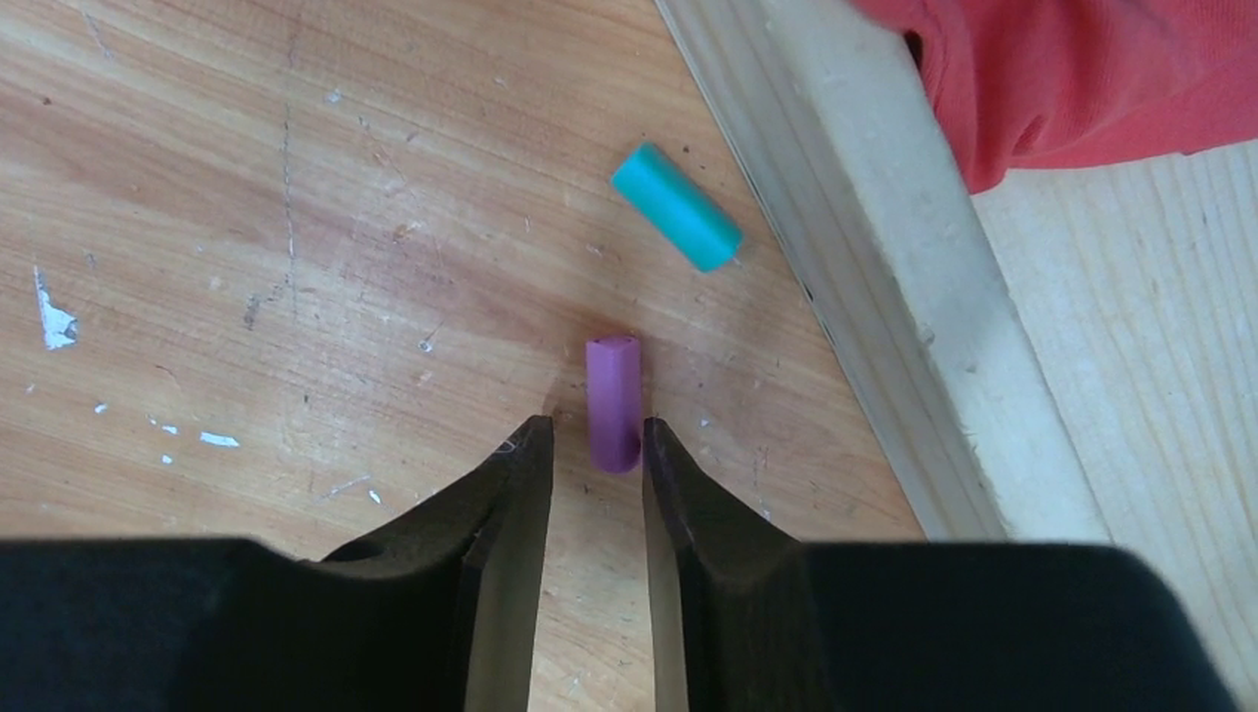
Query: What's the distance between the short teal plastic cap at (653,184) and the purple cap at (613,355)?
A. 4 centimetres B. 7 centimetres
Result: A
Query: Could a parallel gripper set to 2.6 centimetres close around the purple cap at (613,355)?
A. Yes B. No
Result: A
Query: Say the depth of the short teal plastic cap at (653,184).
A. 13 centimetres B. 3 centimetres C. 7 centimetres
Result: A
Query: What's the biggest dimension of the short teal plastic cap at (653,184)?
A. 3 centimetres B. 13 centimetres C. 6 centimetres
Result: A
